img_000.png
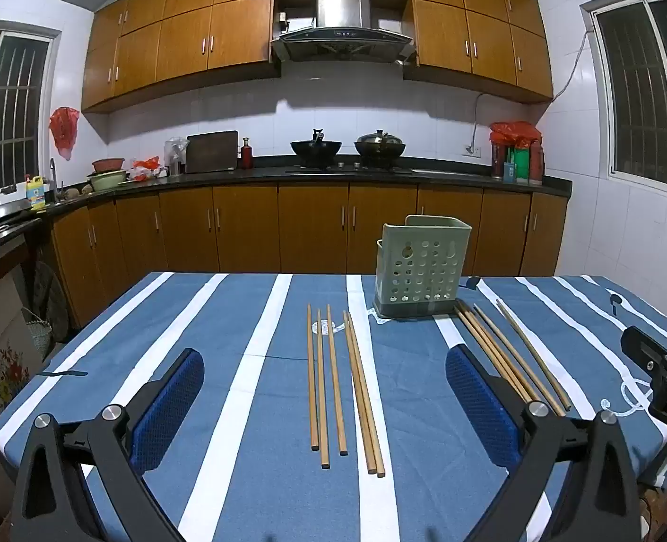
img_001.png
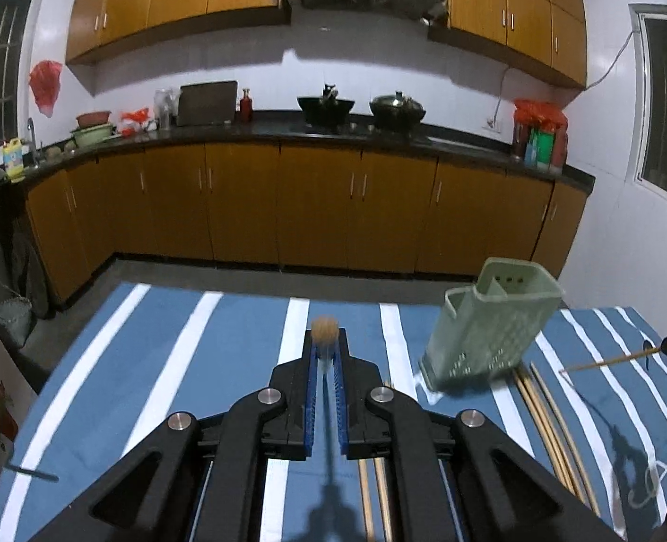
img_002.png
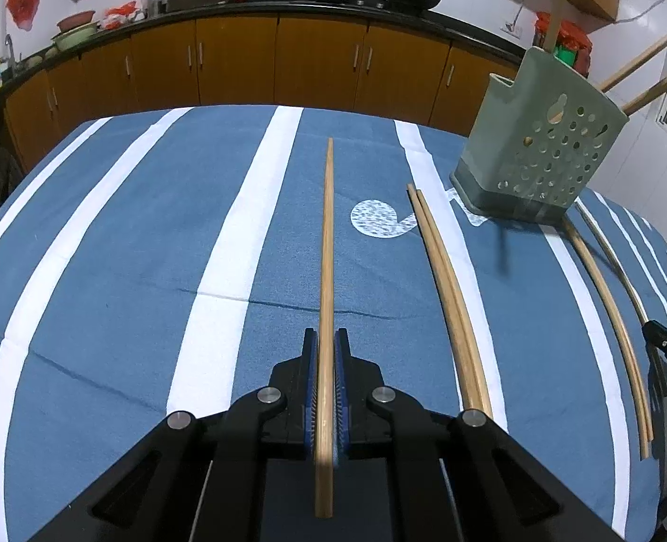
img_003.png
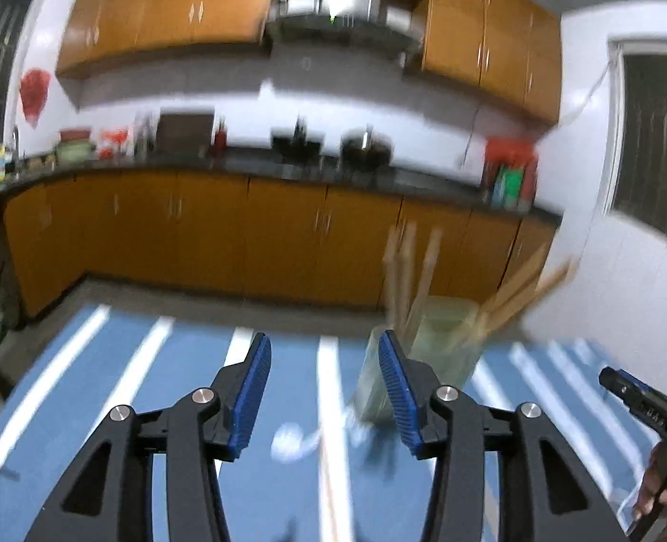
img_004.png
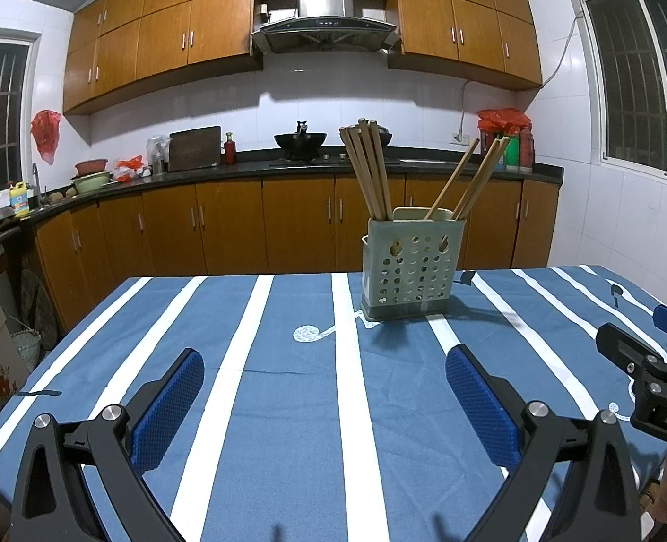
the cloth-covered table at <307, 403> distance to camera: 10.5 in
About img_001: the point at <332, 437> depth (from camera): 10.0 in
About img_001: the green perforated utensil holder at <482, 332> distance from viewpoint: 10.1 in
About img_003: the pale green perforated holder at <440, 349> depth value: 10.5 in
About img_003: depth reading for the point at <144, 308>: 54.4 in
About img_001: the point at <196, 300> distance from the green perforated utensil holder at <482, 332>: 15.0 in
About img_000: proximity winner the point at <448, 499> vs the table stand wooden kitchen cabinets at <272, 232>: The point at <448, 499>
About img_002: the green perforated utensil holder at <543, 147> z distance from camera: 6.5 in
